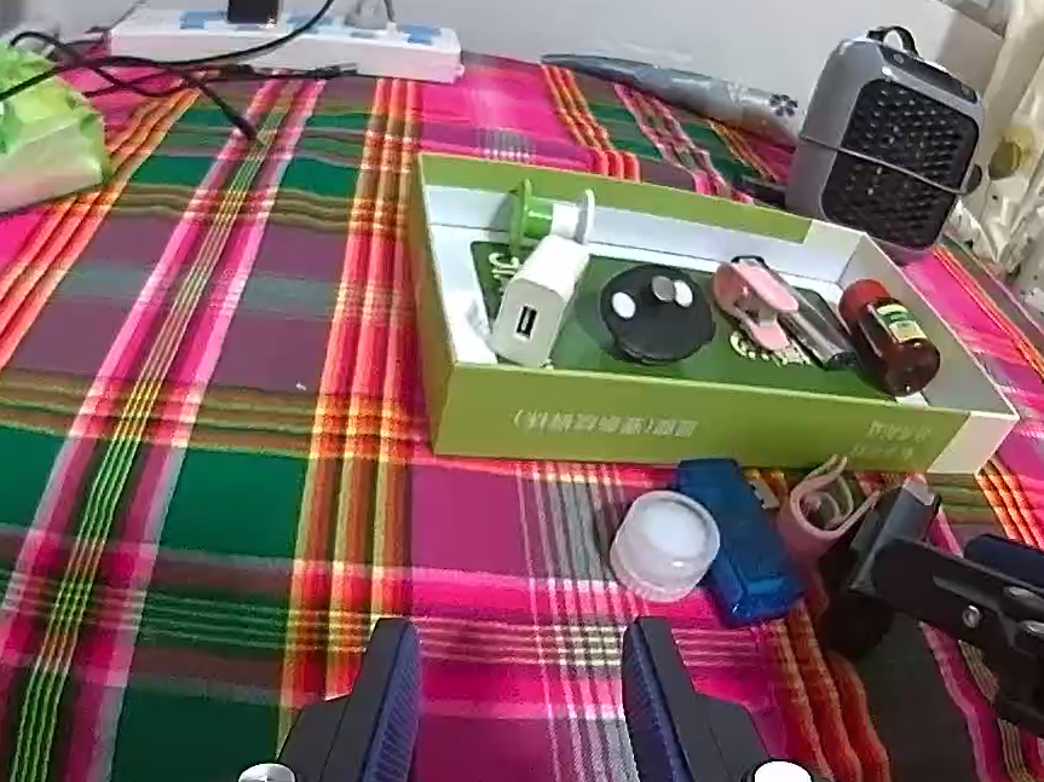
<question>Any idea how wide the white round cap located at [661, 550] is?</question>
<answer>About 26 mm, judging by the image.</answer>
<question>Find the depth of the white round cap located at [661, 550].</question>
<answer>Roughly 190 mm from the viewpoint.</answer>
